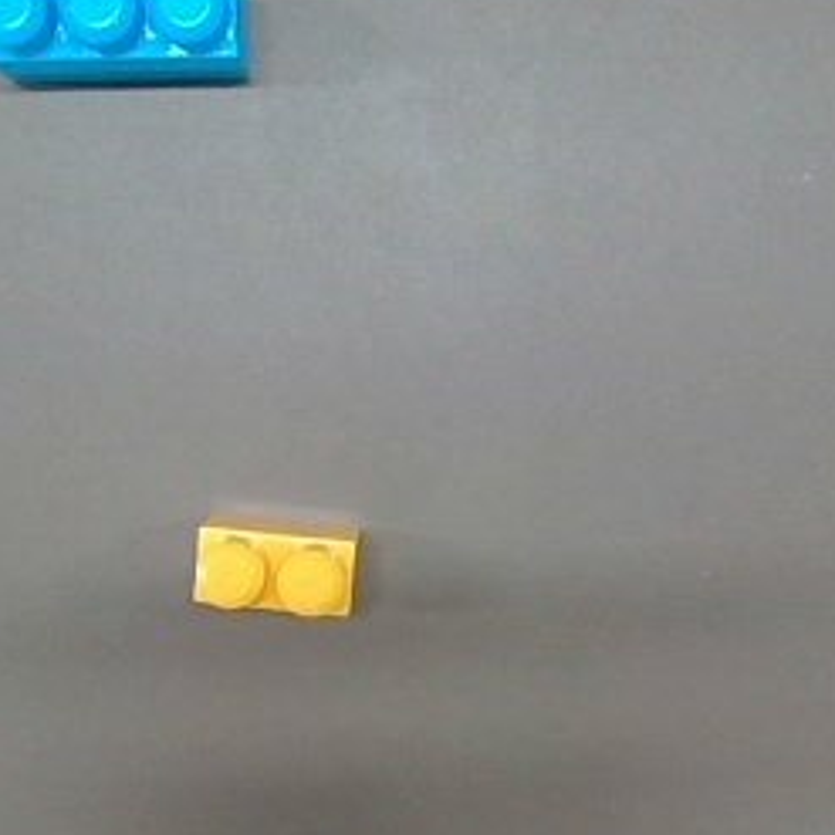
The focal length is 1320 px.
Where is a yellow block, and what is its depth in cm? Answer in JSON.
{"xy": [248, 562], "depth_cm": 51.5}
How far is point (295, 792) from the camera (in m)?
0.578
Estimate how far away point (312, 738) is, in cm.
57.3
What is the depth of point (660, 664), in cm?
57.1
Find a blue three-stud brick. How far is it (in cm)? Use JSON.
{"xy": [55, 25], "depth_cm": 47.3}
